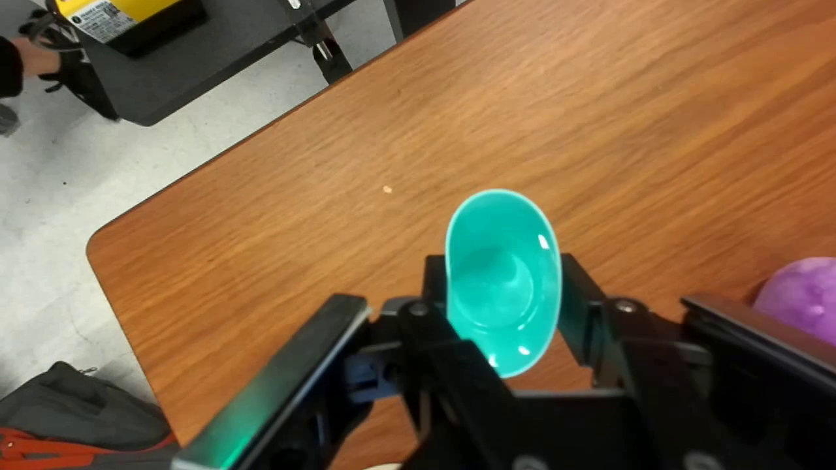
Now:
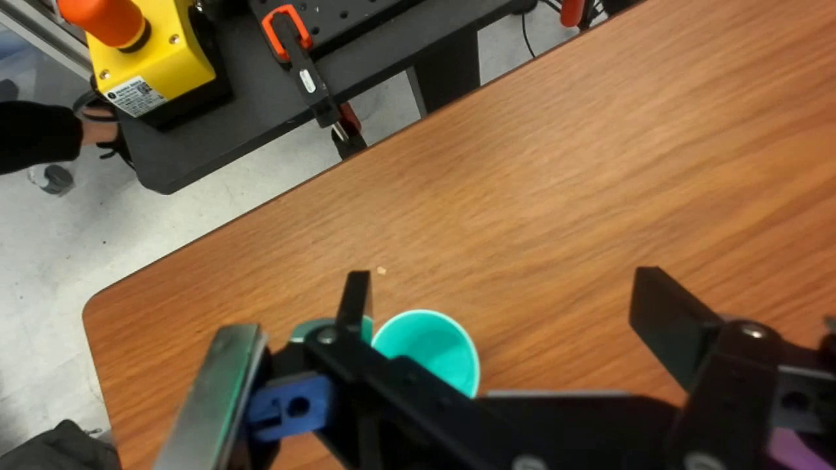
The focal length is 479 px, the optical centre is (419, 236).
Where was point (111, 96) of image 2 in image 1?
[76, 21]
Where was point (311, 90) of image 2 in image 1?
[296, 6]
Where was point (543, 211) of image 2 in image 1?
[541, 122]
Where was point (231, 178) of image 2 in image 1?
[192, 108]
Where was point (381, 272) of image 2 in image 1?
[387, 191]
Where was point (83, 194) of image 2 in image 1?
[32, 132]
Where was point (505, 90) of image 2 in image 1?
[496, 1]
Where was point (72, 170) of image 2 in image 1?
[15, 107]
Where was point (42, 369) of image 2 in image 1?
[21, 315]
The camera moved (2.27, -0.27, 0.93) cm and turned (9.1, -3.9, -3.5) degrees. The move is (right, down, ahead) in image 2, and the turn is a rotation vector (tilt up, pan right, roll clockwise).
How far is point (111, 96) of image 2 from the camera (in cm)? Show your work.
Match in image 1: (76, 21)
Lens distortion: small
Corrected for the turn = (76, 21) rotated by (-9.1, 3.9, 3.5) degrees = (150, 97)
Parallax in x = 150 − 111 = 39 px
Pixels from centre = 150 − 419 = -269 px
Depth = (focal length × move right − pixels from centre × move ahead) ÷ parallax = (479 × 2.27 − (-269) × 0.93) ÷ 39 = (1087.33 − (-250.17)) ÷ 39 = 1337.5 ÷ 39 = 34.3 cm
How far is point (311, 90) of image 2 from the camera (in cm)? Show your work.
Match in image 1: (296, 6)
Lens distortion: small
Corrected for the turn = (296, 6) rotated by (-9.1, 3.9, 3.5) degrees = (347, 91)
Parallax in x = 347 − 311 = 36 px
Pixels from centre = 347 − 419 = -72 px
Depth = (focal length × move right − pixels from centre × move ahead) ÷ parallax = (479 × 2.27 − (-72) × 0.93) ÷ 36 = (1087.33 − (-66.96)) ÷ 36 = 1154.29 ÷ 36 = 32.1 cm
